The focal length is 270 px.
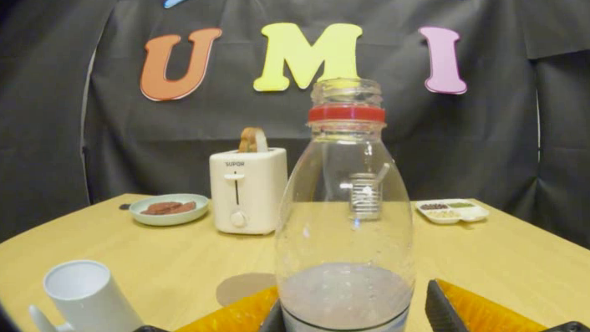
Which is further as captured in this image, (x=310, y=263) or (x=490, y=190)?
(x=490, y=190)

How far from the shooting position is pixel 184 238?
45.6cm

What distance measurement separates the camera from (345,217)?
0.095 meters

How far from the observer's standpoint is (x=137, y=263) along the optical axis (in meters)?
0.348

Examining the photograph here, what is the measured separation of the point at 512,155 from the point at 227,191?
36.00 inches

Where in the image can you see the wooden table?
(551, 262)

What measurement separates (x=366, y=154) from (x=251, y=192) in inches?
14.96

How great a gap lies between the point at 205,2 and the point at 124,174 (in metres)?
0.794

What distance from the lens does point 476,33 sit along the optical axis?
0.738 meters

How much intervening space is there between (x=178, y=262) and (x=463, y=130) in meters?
0.871

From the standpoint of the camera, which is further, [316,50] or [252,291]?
[316,50]

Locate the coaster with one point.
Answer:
[243, 286]

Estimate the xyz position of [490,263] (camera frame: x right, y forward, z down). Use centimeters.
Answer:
(26.2, 28.4, 15.5)

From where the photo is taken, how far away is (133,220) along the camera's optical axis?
545 millimetres

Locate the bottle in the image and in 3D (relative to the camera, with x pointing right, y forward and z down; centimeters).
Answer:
[345, 262], at (1.7, 9.2, 4.0)

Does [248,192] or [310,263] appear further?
[248,192]

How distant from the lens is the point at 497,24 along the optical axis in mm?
730

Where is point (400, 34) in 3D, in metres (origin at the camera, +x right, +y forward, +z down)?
(0.329, 0.783, -0.522)

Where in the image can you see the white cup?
[87, 303]

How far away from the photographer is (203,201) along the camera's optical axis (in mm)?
645

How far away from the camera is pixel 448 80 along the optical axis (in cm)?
75.6
